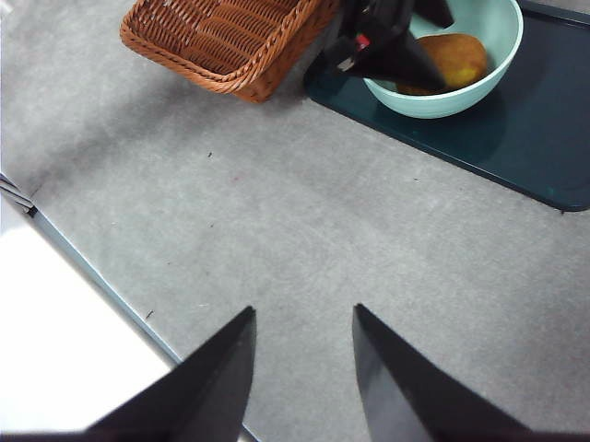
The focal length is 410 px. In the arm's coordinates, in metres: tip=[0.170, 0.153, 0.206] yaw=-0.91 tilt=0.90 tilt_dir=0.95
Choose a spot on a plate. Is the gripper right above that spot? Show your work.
Plate: at (525, 138)
Where the gripper would land: (394, 385)
Offset right in the picture ≈ 0.116 m
Offset up in the picture ≈ 0.170 m
Picture right, in the arm's axes = (cos(yaw), sin(yaw)) = (cos(-0.91), sin(-0.91)) = (0.614, -0.790)
Picture up, in the arm's axes = (-sin(yaw), cos(yaw)) = (0.790, 0.614)
Move = offset right × picture right + offset up × picture up = 0.116 × (0.614, -0.790) + 0.170 × (0.790, 0.614) = (0.206, 0.013) m
Goal = tip + move = (0.170, 0.153) + (0.206, 0.013) = (0.376, 0.166) m
Distance to move = √(0.206² + 0.013²) = 0.206 m
Lined up (within 0.02 m)? 0.206 ≥ 0.02, so no
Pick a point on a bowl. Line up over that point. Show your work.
Bowl: at (461, 97)
Where the gripper would land: (394, 385)
Offset right in the picture ≈ 0.072 m
Offset up in the picture ≈ 0.181 m
Picture right, in the arm's axes = (cos(yaw), sin(yaw)) = (cos(-0.91), sin(-0.91)) = (0.614, -0.790)
Picture up, in the arm's axes = (-sin(yaw), cos(yaw)) = (0.790, 0.614)
Move = offset right × picture right + offset up × picture up = 0.072 × (0.614, -0.790) + 0.181 × (0.790, 0.614) = (0.187, 0.054) m
Goal = tip + move = (0.170, 0.153) + (0.187, 0.054) = (0.357, 0.207) m
Distance to move = √(0.187² + 0.054²) = 0.195 m
Lined up before the move (within 0.02 m)? 0.195 ≥ 0.02, so no
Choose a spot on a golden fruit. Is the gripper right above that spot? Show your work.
Golden fruit: at (452, 57)
Where the gripper would land: (394, 385)
Offset right in the picture ≈ 0.072 m
Offset up in the picture ≈ 0.224 m
Picture right, in the arm's axes = (cos(yaw), sin(yaw)) = (cos(-0.91), sin(-0.91)) = (0.614, -0.790)
Picture up, in the arm's axes = (-sin(yaw), cos(yaw)) = (0.790, 0.614)
Move = offset right × picture right + offset up × picture up = 0.072 × (0.614, -0.790) + 0.224 × (0.790, 0.614) = (0.221, 0.081) m
Goal = tip + move = (0.170, 0.153) + (0.221, 0.081) = (0.391, 0.234) m
Distance to move = √(0.221² + 0.081²) = 0.235 m
Lined up (within 0.02 m)? 0.235 ≥ 0.02, so no
